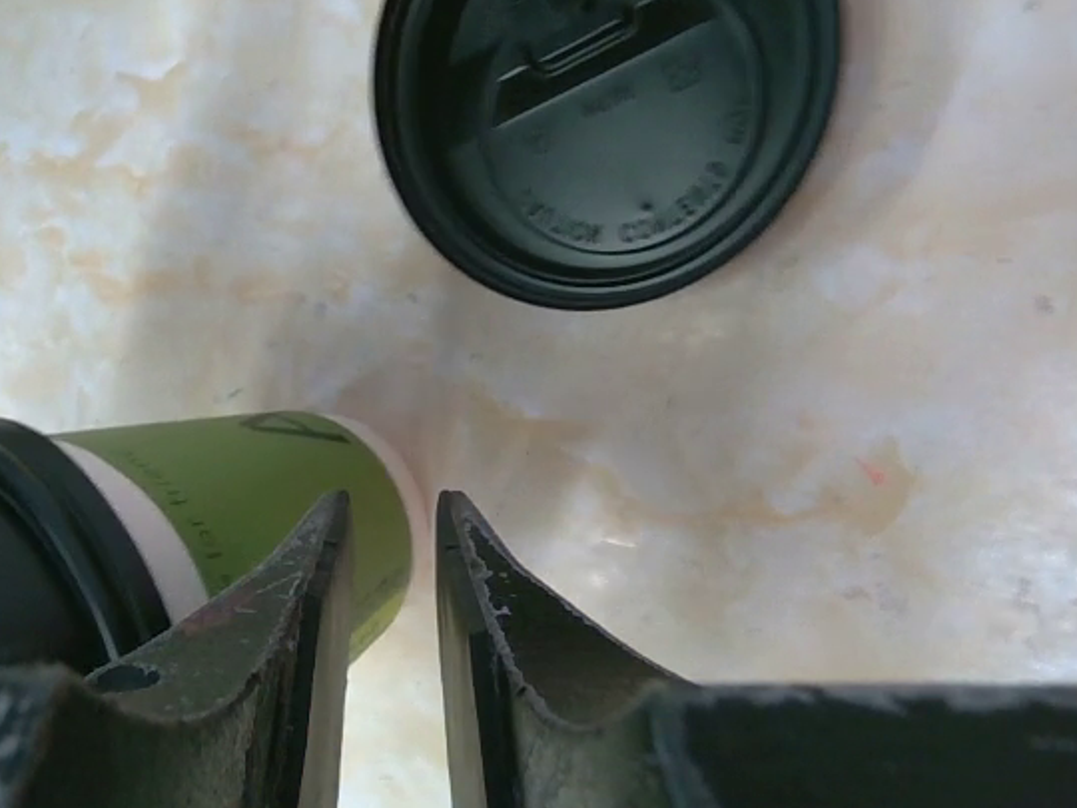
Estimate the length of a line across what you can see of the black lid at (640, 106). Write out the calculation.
Actual span ≈ 9.1 cm
Endpoints: (375, 106), (830, 106)
Span in the image = 830 − 375 = 455 px
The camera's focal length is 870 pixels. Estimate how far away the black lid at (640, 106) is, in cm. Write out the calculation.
Distance from the camera = focal length × actual span / span in the image = 870 × 9.1 / 455 = 17.4 cm
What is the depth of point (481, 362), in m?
0.214
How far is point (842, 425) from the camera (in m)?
0.178
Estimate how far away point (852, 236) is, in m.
0.173
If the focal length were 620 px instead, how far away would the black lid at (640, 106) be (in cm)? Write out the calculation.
Distance from the camera = focal length × actual span / span in the image = 620 × 9.1 / 455 = 12.4 cm
